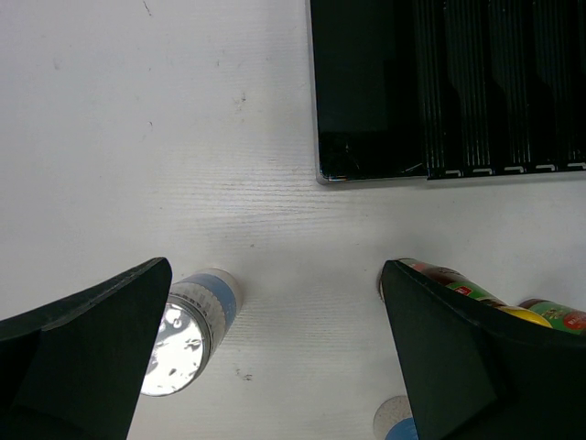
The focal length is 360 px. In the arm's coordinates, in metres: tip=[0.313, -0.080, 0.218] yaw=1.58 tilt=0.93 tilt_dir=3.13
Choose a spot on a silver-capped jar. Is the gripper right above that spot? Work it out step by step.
Silver-capped jar: pixel (188, 329)
Spot straight below the gripper: (280, 252)
Offset right in the picture ≈ -0.052 m
Offset up in the picture ≈ -0.041 m
Picture right, in the arm's axes = (cos(yaw), sin(yaw)) = (cos(1.58), sin(1.58)) = (-0.009, 1.000)
Picture up, in the arm's axes = (-sin(yaw), cos(yaw)) = (-1.000, -0.009)
Move = offset right · picture right + offset up · picture up = -0.052 · (-0.009, 1.000) + (-0.041) · (-1.000, -0.009) = (0.041, -0.052) m
Goal = tip + move = (0.313, -0.080) + (0.041, -0.052) = (0.354, -0.132) m
Length of the move = √(0.041² + (-0.052)²) = 0.066 m
Lined up (within 0.02 m)? 0.066 ≥ 0.02, so no
